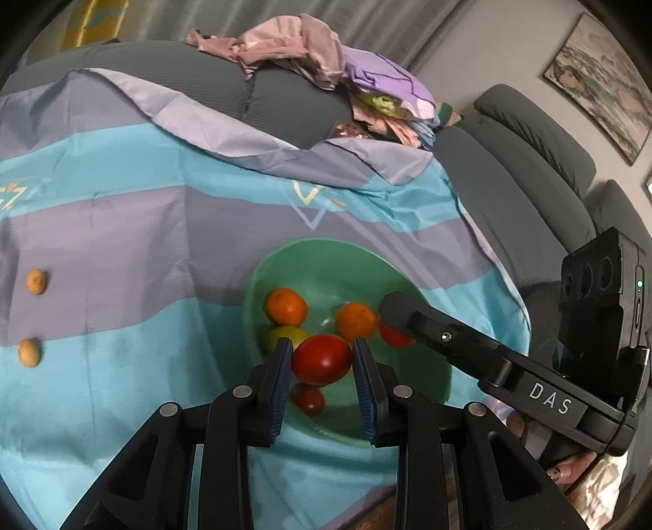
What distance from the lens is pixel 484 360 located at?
0.08 m

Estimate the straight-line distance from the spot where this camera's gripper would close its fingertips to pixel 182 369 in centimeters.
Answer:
12.3

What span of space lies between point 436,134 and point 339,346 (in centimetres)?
87.9

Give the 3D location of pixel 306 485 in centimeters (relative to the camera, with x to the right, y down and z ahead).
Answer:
(-1.4, 16.3, 15.0)

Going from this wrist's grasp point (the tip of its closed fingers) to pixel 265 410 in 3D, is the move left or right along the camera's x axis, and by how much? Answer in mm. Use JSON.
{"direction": "left", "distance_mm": 19}

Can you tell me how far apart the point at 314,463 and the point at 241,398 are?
14.0 centimetres

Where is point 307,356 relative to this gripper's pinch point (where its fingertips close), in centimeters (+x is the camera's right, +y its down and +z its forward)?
(-0.8, 0.1, -1.6)

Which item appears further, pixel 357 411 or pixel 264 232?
pixel 264 232

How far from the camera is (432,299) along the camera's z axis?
1.461ft

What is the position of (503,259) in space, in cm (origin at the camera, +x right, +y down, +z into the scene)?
(46.8, -5.2, 53.7)

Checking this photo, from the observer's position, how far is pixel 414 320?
0.11 m

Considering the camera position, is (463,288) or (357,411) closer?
(357,411)

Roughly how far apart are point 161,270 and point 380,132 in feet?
2.10

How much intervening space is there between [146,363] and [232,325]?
0.09m

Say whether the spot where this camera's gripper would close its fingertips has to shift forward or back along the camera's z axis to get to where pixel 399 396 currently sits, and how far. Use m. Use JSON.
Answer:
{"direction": "back", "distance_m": 0.056}

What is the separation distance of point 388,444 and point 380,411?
12 millimetres

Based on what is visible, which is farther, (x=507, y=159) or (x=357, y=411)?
(x=507, y=159)

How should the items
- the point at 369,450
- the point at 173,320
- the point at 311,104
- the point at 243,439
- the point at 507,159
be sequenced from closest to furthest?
1. the point at 243,439
2. the point at 173,320
3. the point at 369,450
4. the point at 311,104
5. the point at 507,159

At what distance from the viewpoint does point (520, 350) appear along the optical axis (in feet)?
1.35

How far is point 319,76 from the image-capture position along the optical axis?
0.43 meters

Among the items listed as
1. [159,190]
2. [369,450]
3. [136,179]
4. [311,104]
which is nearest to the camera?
[369,450]

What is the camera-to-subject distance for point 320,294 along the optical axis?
0.29 meters

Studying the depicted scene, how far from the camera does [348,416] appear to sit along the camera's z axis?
8.63 inches

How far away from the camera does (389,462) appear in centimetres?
19.5

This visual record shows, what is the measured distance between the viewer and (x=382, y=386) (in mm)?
81

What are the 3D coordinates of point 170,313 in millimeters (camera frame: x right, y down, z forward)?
(-132, 29, 186)

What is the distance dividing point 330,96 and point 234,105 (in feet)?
0.78
